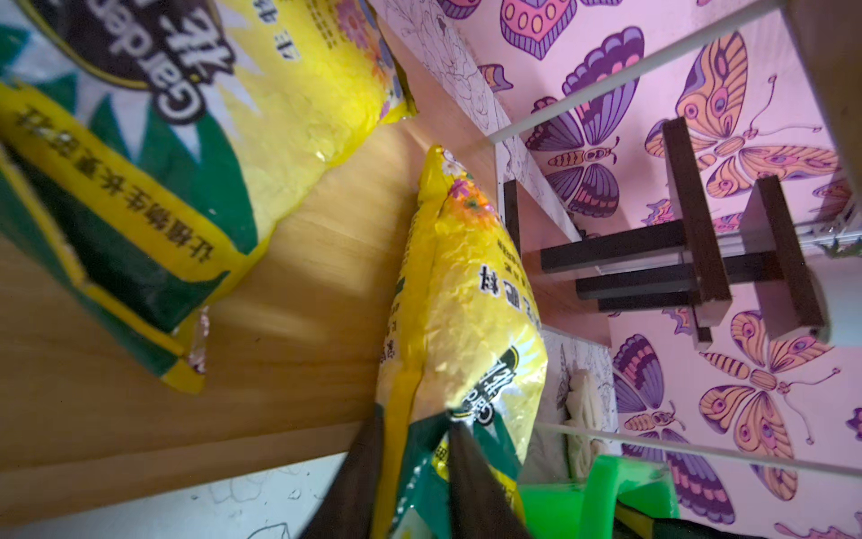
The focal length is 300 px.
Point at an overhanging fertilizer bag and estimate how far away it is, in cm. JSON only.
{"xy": [465, 358], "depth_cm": 9.4}
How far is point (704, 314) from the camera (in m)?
0.253
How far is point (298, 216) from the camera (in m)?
0.102
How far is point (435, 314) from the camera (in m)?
0.099
